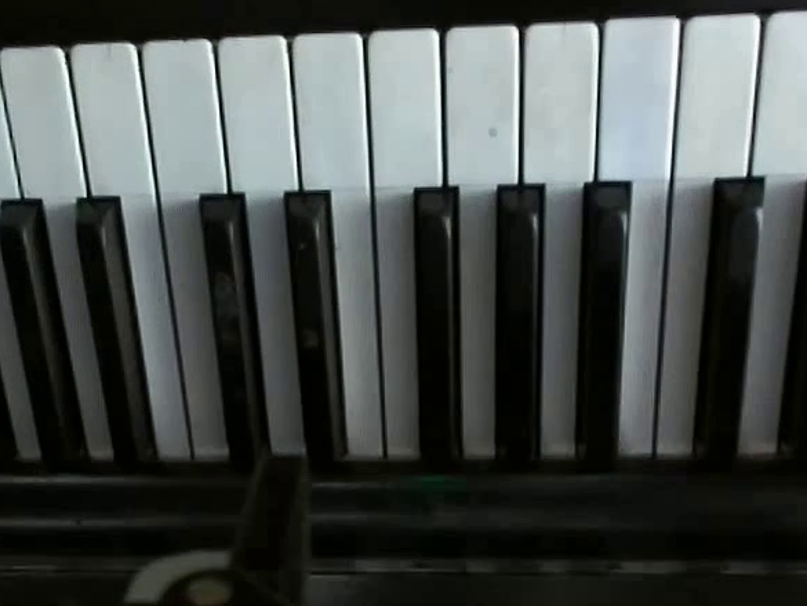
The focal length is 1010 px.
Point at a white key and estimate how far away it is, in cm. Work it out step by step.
Location: (718, 66)
Edges: (688, 454), (723, 15)
Size in the image = sqrt((723 - 688)^2 + (454 - 15)^2) = 440 px
Actual size: about 14.3 cm
Depth = focal length * actual size / size in the image = 1010 * 14.3 / 440 = 32.8 cm
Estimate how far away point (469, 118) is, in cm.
31.6
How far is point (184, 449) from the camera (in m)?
0.369
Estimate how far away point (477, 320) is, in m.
0.339
